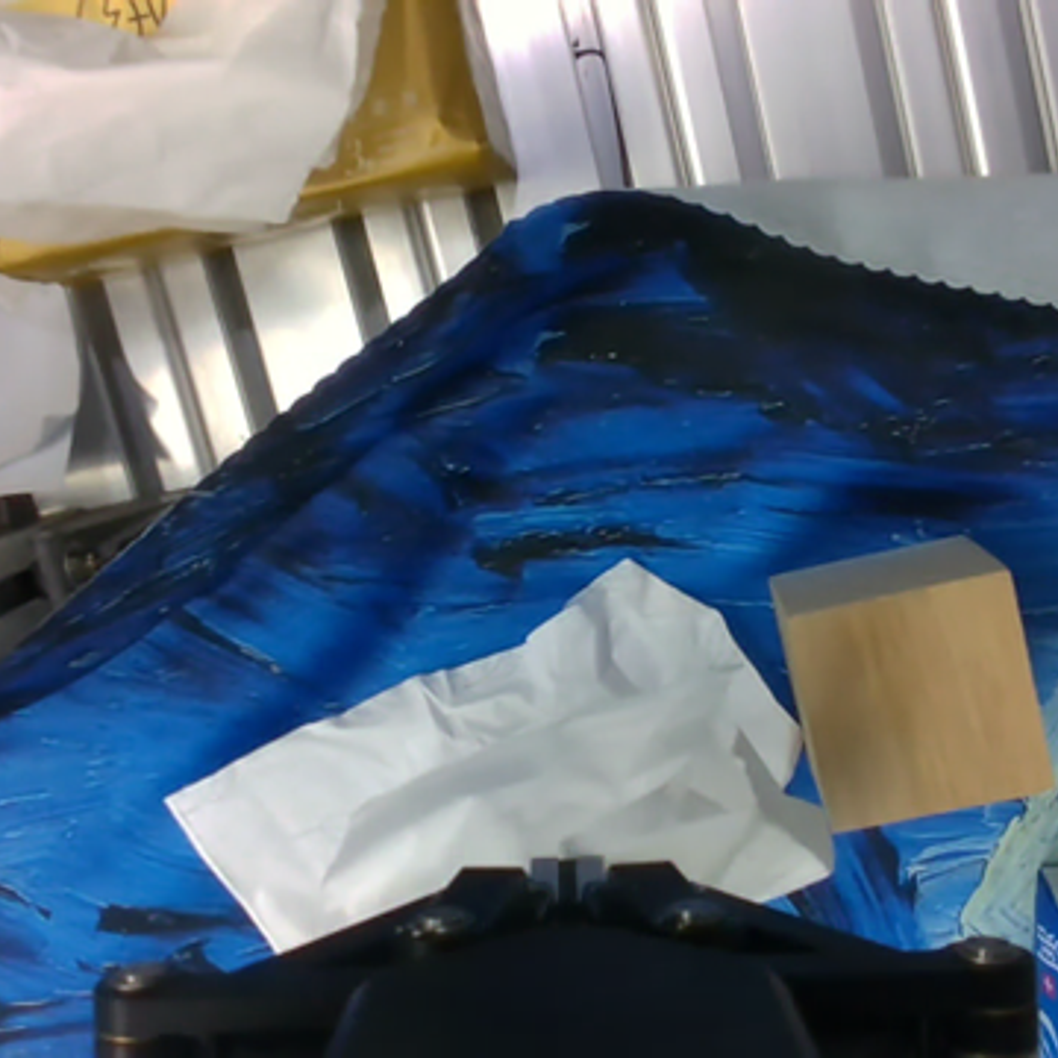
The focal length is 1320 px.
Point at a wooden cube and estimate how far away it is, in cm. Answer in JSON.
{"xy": [906, 692], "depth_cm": 34.4}
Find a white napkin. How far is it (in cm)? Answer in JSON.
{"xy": [521, 756], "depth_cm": 39.6}
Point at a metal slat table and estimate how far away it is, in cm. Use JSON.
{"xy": [968, 86], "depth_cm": 37.9}
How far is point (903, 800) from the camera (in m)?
0.349
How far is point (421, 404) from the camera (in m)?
0.374
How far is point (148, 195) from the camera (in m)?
0.304
